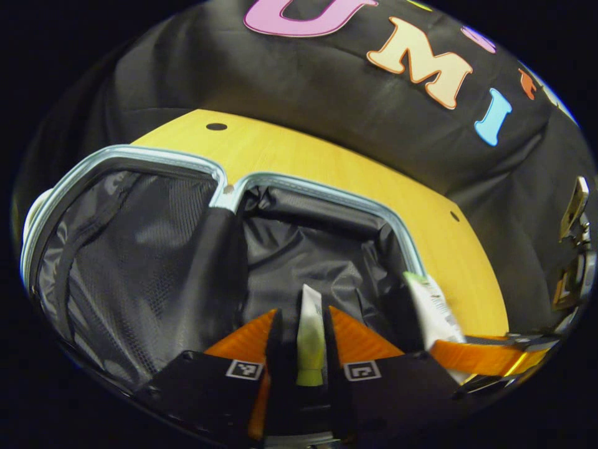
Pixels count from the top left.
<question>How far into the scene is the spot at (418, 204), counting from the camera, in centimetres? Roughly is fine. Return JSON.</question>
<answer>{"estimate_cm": 49}</answer>
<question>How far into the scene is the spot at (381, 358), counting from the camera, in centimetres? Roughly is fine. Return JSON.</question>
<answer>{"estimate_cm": 7}</answer>
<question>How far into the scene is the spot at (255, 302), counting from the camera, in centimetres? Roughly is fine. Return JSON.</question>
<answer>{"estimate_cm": 17}</answer>
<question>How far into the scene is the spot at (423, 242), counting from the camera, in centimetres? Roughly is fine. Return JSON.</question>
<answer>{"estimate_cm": 37}</answer>
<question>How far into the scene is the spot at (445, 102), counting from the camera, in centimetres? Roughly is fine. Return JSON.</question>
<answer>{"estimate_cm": 36}</answer>
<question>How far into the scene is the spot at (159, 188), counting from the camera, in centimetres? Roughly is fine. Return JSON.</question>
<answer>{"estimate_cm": 19}</answer>
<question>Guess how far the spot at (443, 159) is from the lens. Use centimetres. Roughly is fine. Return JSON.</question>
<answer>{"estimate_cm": 52}</answer>
